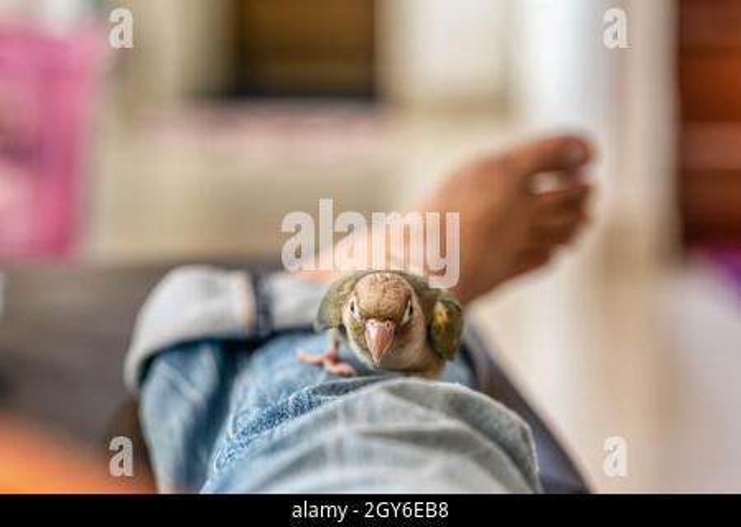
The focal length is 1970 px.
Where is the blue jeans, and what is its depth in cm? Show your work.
Position in the image: (310, 409)
Edge pixels: (132, 363), (534, 465)
Size in the image = √((534 - 132)² + (465 - 363)²) = 415 px
Actual size ≈ 20.0 cm
Depth = focal length × actual size / size in the image = 1970 × 20.0 / 415 = 94.9 cm
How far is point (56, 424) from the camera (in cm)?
117.5
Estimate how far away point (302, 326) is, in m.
1.047
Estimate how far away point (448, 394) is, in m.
0.953
